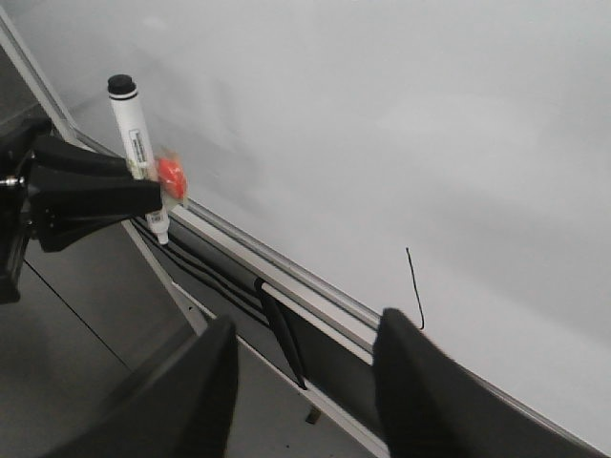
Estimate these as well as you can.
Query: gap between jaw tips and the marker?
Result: The marker is 21.2 centimeters away.
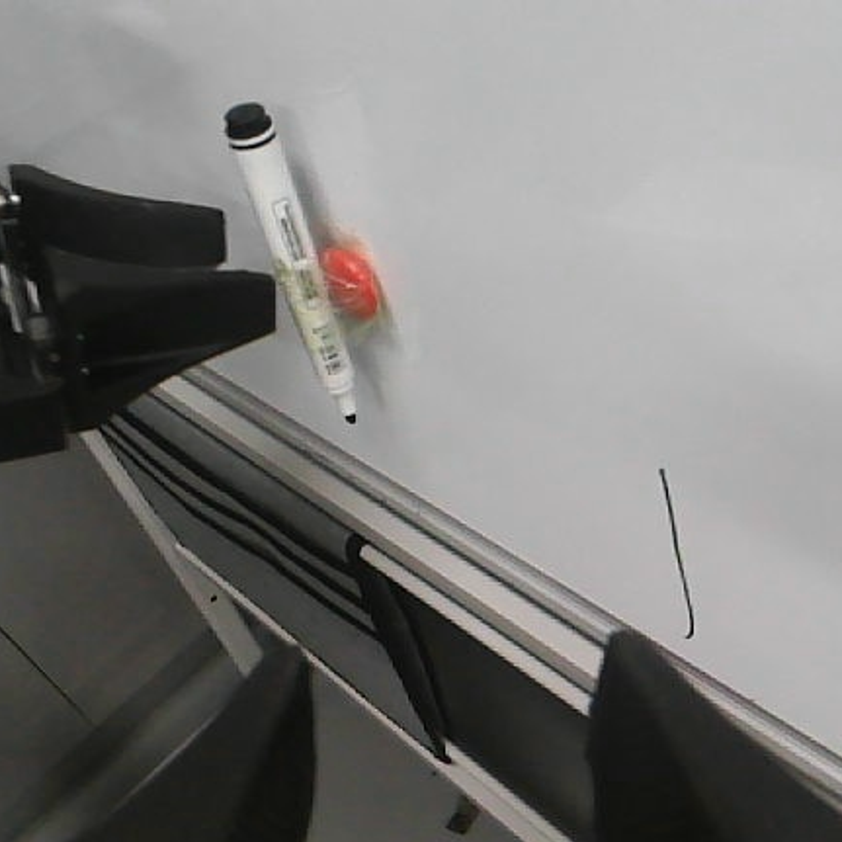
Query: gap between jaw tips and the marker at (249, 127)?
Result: The marker at (249, 127) is 23.2 centimeters away.
